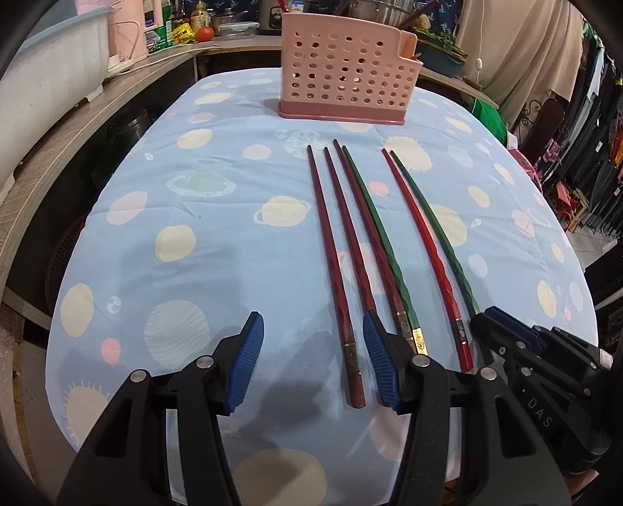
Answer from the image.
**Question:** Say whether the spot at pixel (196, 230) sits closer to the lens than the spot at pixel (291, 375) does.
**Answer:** Nope

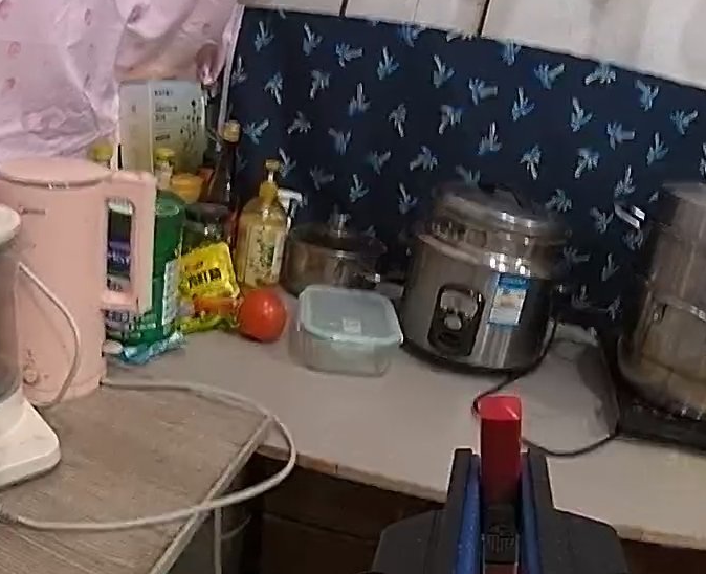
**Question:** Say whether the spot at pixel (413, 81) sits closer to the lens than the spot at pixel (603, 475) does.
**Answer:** Nope

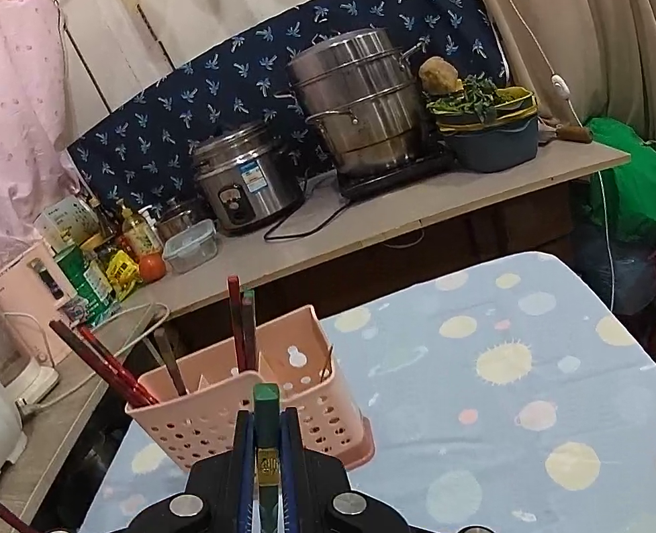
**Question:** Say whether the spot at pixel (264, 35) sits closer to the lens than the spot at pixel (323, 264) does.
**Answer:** Nope

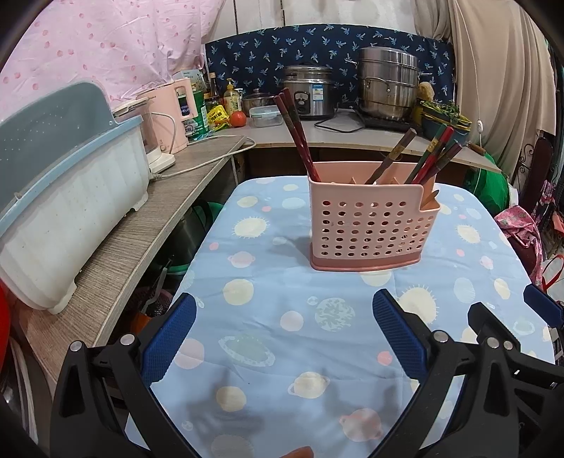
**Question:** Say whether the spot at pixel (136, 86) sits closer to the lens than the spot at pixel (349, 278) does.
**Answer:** Nope

